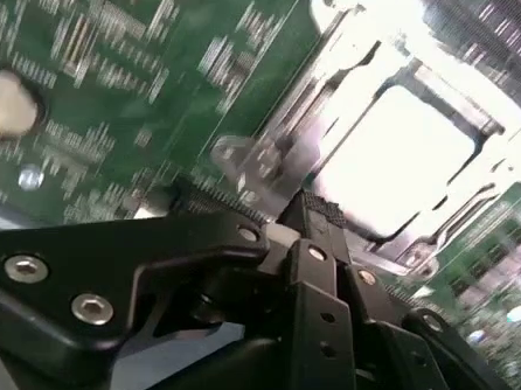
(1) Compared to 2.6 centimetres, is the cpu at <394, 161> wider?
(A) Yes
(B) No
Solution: A
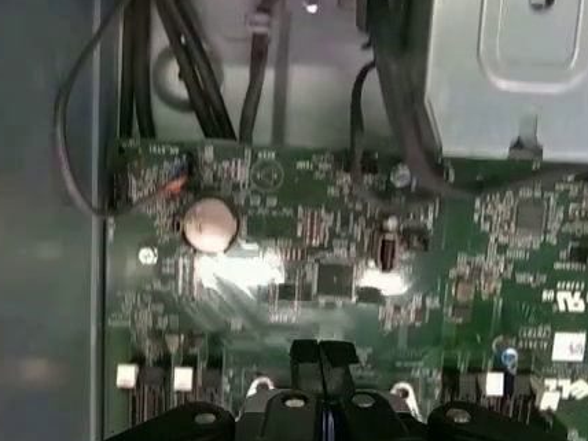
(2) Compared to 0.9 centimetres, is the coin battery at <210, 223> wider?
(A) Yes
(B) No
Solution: A
